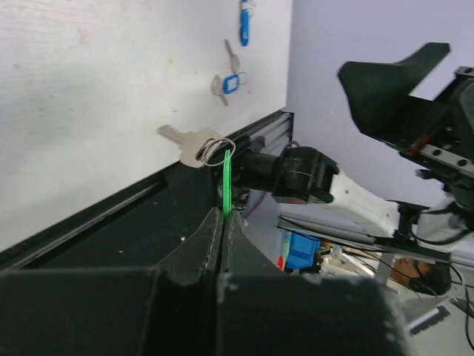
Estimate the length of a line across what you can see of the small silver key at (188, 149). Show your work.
Physical size ≈ 4.0 cm
Endpoints: (187, 165), (190, 132)
Apparent size = √((190 - 187)² + (165 - 132)²) = 33 px
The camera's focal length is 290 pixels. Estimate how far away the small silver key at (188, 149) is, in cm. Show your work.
Depth = focal length · physical size / apparent size = 290 · 4.0 / 33 = 35.2 cm
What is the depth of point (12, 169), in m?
0.179
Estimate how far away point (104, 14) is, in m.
0.216
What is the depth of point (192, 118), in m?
0.346
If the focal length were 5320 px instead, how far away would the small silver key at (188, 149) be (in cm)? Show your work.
Depth = focal length · physical size / apparent size = 5320 · 4.0 / 33 = 644.8 cm
